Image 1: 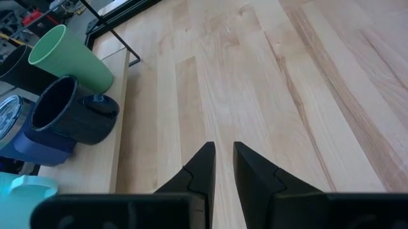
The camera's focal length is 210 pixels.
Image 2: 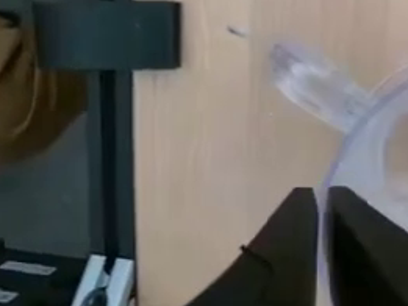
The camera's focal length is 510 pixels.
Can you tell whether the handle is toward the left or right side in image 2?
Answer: right
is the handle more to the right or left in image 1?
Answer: left
